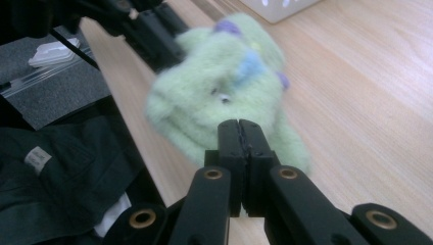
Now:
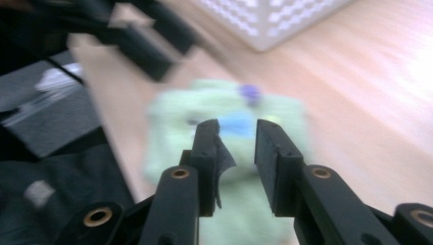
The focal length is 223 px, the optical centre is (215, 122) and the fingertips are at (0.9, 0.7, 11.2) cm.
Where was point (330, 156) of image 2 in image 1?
[337, 124]
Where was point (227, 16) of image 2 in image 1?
out of view
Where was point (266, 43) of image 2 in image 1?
[276, 14]
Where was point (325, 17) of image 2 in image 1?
out of view
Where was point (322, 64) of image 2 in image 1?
[332, 37]
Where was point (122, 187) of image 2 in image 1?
[123, 155]
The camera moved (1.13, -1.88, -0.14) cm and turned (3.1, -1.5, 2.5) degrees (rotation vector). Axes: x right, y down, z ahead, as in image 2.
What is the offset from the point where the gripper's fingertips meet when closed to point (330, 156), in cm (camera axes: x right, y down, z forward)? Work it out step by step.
Same point in image 1: (337, 124)
Lens distortion: small
Corrected for the turn = (337, 124) rotated by (-3.1, 1.5, -2.5) degrees = (345, 131)
Parallax in y = 131 - 156 = -25 px
Pixels from centre = 131 - 122 = 9 px
Depth = (focal length * move down - pixels from centre * move ahead) / parallax = (223 * (-1.88) - 9 * (-0.14)) / (-25) = (-419.24 - (-1.26)) / (-25) = -417.98 / (-25) = 16.7 cm
Right of the camera = (x - centre x) * depth / focal length = (330 - 215) * 16.7 / 223 = 8.6 cm
Down from the camera = (y - centre y) * depth / focal length = (156 - 122) * 16.7 / 223 = 2.5 cm
From the fingertips = (right, down, depth) - fingertips = (8.6, 2.5, 16.7) - (0.9, 0.7, 11.2) = (7.7, 1.8, 5.5) cm
Between the fingers? no
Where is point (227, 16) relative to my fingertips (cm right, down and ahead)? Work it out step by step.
Same point in image 1: out of view, so can't triangulate
Depth ~ 24.5 cm
Right of the camera = (x - centre x) * depth / focal length = (227 - 215) * 24.5 / 223 = 1.3 cm
Down from the camera = (y - centre y) * depth / focal length = (16 - 122) * 24.5 / 223 = -11.6 cm
From the fingertips = (right, down, depth) - fingertips = (1.3, -11.6, 24.5) - (0.9, 0.7, 11.2) = (0.4, -12.3, 13.3) cm
Between the fingers? no
